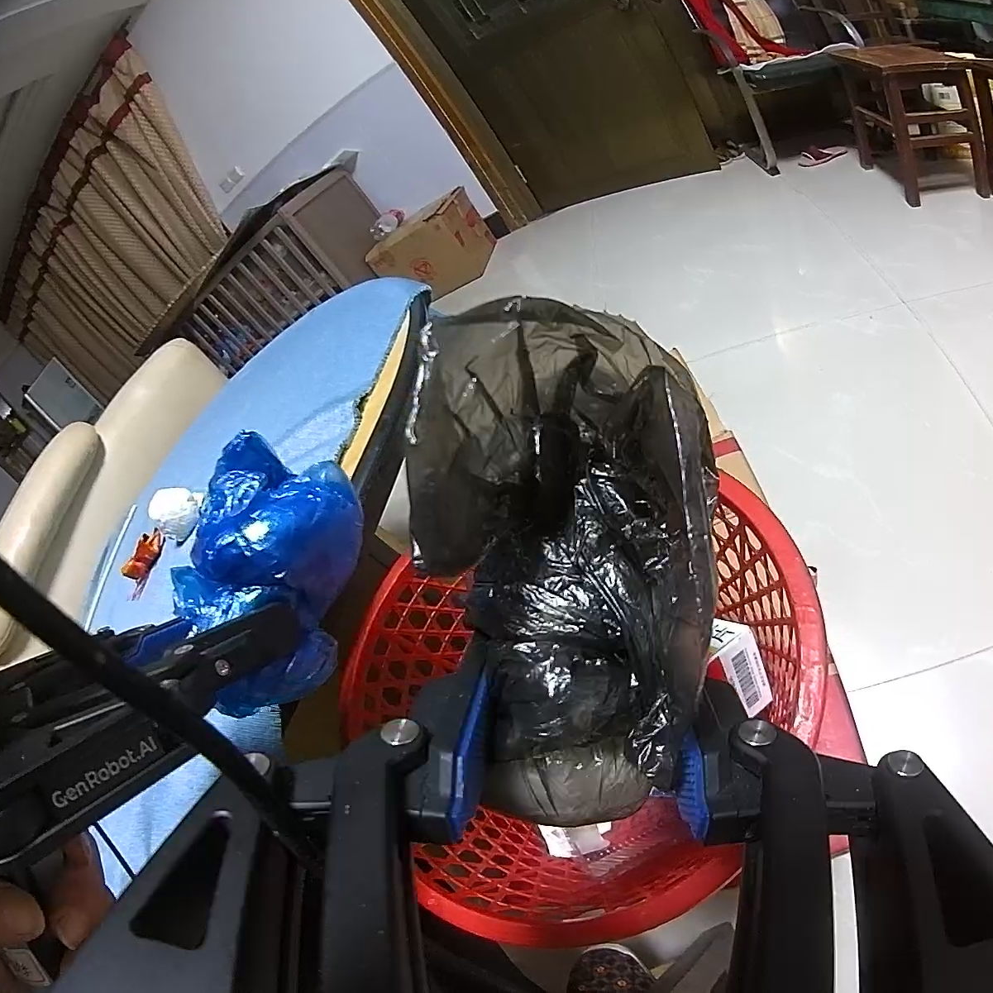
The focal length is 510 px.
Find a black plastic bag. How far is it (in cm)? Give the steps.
Location: (560, 460)
Opposite edges: (412, 539), (711, 545)
Size in pixels = sqrt((711 - 412)^2 + (545 - 539)^2) = 299 px
Actual size: about 5.7 cm
Distance from the camera = focal length * actual size / size in pixels = 510 * 5.7 / 299 = 9.7 cm
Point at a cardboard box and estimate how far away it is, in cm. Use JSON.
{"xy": [441, 244], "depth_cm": 203.2}
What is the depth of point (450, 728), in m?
0.080
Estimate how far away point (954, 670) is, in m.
0.547
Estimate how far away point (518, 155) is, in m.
2.130
